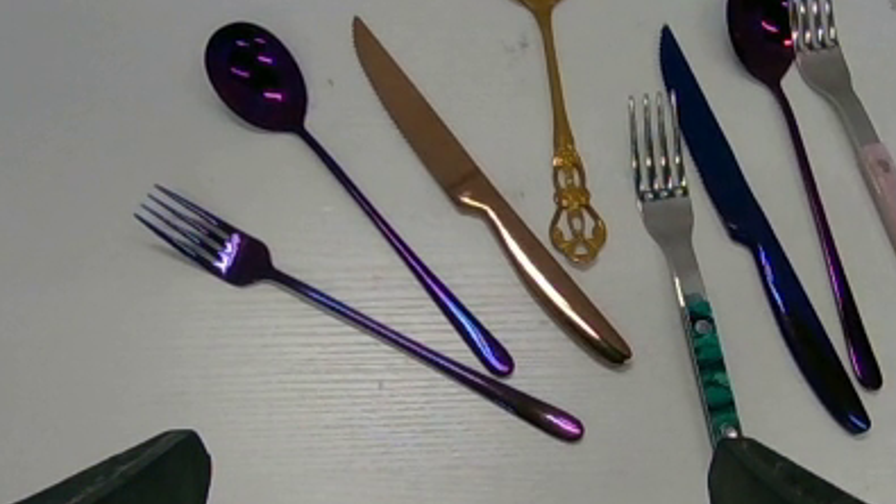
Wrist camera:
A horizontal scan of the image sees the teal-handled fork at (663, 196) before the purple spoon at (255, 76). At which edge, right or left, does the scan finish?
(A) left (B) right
A
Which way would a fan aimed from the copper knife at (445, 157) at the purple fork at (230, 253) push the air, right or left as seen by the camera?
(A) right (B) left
B
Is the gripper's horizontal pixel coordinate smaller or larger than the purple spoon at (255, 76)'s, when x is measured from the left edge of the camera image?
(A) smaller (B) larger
B
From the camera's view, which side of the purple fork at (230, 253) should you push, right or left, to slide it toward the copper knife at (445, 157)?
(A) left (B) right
A
